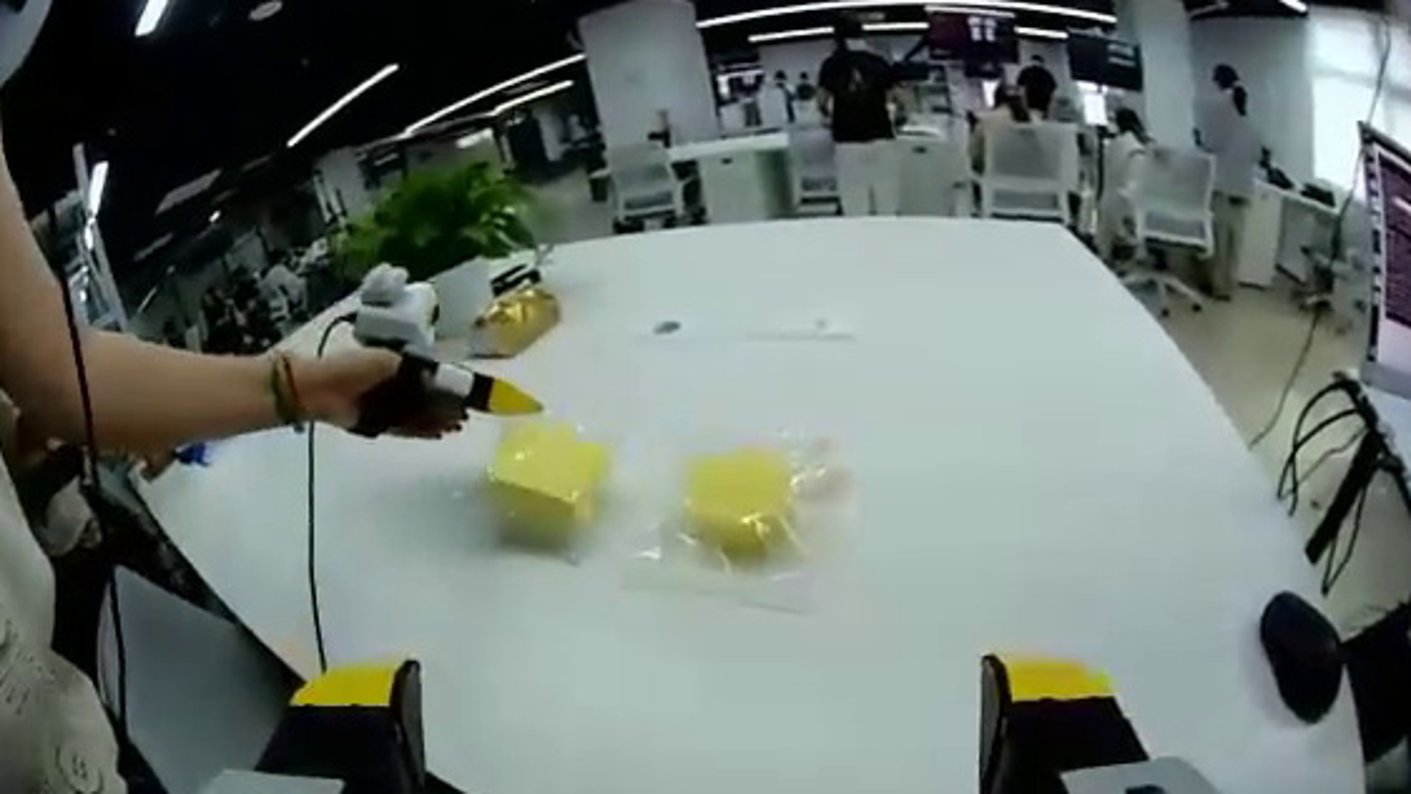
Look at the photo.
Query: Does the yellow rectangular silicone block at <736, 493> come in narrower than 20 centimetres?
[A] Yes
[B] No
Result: A
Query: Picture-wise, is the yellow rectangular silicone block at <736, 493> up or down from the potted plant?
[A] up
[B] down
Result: B
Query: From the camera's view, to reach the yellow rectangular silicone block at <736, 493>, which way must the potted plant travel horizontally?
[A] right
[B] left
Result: A
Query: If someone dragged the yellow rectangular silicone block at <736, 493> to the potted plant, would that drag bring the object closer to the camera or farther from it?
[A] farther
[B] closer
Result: A
